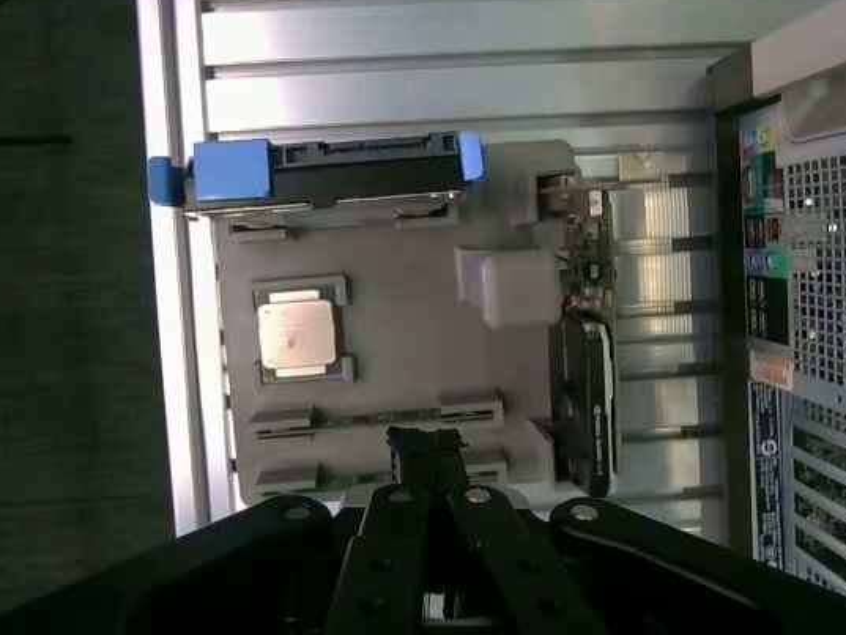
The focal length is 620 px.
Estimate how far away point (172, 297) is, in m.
0.374
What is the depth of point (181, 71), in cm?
36.9
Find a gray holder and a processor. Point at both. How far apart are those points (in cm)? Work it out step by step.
Gray holder: pixel (404, 336), depth ≈ 37.0 cm
Processor: pixel (301, 336), depth ≈ 35.5 cm
Difference across the image ≈ 5.9 cm
Depth difference = 37.0 - 35.5 = 1.5 cm
Total distance = √(difference across the image² + depth difference²) = √(5.9² + 1.5²) = 6.1 cm
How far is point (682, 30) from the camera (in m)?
0.383
